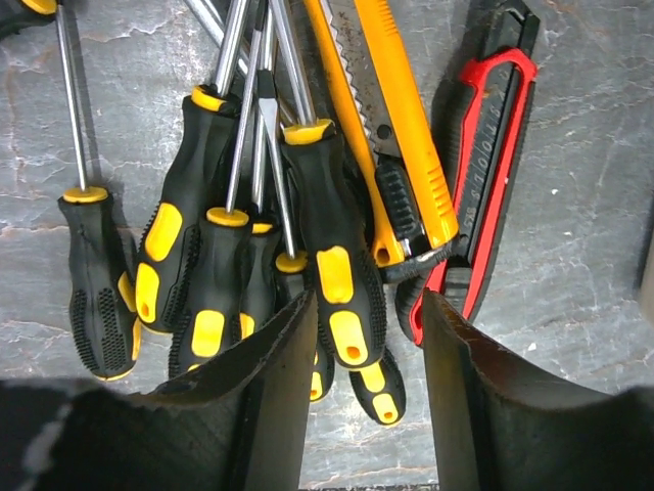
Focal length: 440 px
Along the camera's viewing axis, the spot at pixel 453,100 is 0.165 meters out.
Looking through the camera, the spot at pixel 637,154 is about 0.191 meters away.
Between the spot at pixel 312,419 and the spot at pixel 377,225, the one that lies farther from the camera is the spot at pixel 312,419.
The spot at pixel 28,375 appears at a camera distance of 0.228 meters.
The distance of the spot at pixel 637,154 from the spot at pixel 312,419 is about 0.220 meters.
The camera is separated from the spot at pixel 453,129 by 0.166 meters.
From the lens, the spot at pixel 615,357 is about 0.253 meters away.
